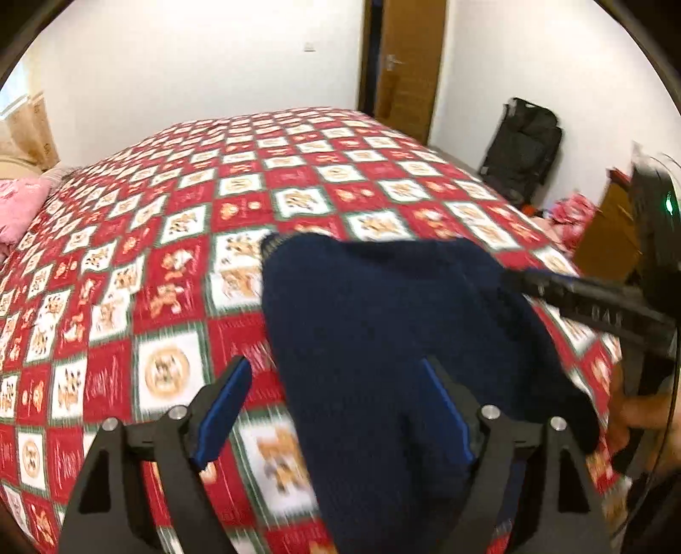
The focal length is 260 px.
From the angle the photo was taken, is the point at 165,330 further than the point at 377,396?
Yes

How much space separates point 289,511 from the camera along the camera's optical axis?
0.133 metres

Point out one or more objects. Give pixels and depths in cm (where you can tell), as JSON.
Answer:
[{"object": "red-and-white patterned bedspread", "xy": [178, 264], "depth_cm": 29.3}, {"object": "black bag", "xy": [521, 149], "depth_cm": 127.4}, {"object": "navy knit garment", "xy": [383, 307], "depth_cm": 18.0}, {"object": "wooden door", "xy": [404, 64]}]

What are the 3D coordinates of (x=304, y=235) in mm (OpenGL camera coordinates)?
(-25, 48, -224)

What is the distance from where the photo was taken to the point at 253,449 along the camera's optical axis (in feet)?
0.536

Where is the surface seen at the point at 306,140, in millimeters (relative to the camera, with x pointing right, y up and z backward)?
(-72, 411, -627)

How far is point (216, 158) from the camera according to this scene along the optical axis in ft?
1.817

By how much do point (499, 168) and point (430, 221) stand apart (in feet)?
5.934

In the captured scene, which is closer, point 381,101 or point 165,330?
point 165,330

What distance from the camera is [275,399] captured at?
0.194 meters

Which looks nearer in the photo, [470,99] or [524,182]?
[524,182]

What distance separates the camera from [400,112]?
1.756 metres

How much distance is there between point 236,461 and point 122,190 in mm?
698

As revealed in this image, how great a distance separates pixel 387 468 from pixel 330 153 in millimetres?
613

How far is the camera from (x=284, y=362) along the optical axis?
0.165m

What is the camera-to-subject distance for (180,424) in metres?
0.062

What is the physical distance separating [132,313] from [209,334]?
0.391 ft

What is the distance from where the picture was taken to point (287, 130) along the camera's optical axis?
70.7 cm
